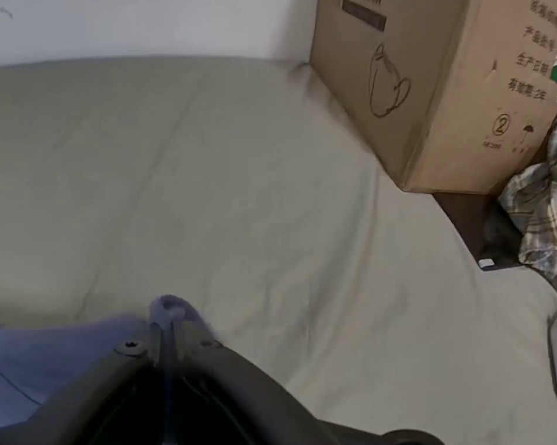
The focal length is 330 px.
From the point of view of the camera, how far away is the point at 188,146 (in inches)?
20.37

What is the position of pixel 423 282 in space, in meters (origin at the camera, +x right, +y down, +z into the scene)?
(0.181, 0.075, 0.392)

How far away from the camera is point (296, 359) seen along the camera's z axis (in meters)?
0.297

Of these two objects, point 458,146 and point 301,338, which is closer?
point 301,338

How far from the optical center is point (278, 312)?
0.329 meters

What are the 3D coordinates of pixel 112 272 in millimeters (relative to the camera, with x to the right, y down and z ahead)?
(-172, 57, 319)

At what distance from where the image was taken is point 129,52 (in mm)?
795

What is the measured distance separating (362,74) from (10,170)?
2.183 ft

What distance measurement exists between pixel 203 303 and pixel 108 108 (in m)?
0.493

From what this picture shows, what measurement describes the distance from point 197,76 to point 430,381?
798 millimetres

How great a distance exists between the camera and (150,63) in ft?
2.663

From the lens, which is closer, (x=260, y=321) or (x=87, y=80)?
(x=260, y=321)

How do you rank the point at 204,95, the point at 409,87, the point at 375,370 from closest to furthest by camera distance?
the point at 375,370 → the point at 409,87 → the point at 204,95

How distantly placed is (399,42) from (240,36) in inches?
20.97

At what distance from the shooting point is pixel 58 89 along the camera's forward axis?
631 mm

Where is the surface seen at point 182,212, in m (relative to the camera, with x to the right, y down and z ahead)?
(-0.120, -0.012, 0.406)

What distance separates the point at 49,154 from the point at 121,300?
0.319m

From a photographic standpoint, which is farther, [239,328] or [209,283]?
[209,283]

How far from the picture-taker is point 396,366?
30.7cm

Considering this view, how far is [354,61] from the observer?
2.097 ft

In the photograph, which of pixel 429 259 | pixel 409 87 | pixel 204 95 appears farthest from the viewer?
pixel 204 95

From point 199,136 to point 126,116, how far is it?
0.165 meters

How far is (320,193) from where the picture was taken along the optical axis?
1.595ft
